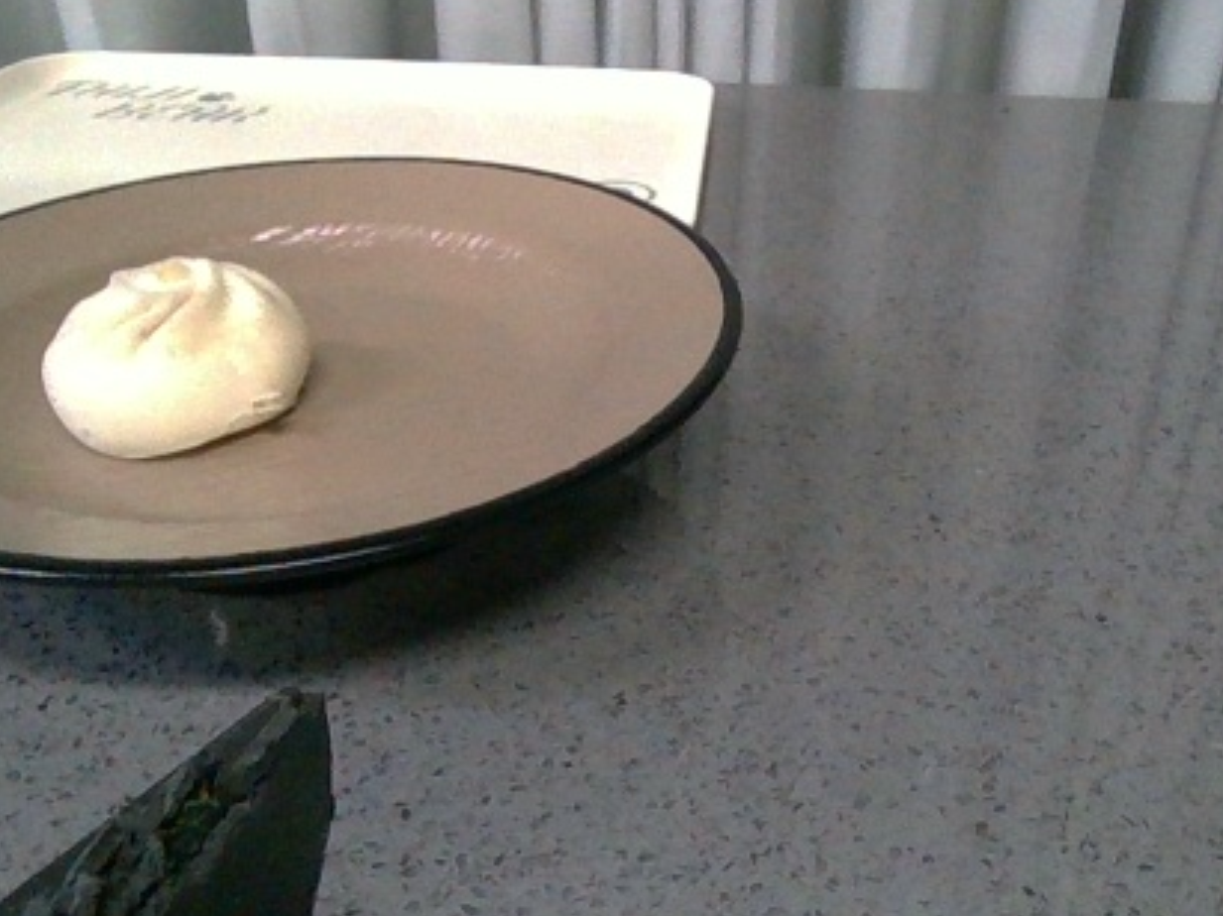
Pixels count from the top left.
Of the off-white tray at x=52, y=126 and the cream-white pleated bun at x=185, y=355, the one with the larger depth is the off-white tray.
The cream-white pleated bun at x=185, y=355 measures 5.8 cm across.
